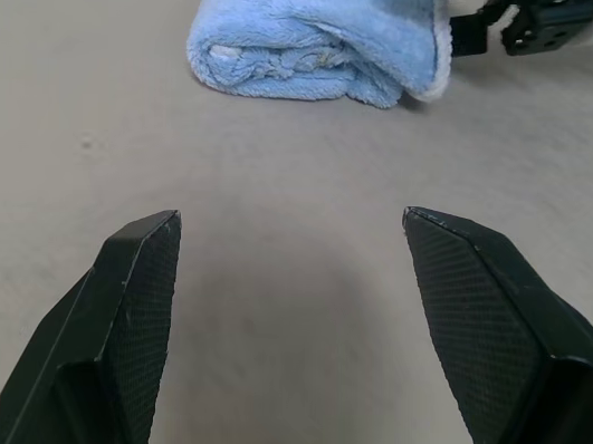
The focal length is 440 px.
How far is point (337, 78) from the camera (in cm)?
25.3
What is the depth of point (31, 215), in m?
0.187
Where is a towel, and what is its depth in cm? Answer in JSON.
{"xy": [309, 16], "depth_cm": 22.4}
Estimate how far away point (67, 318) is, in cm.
6.5
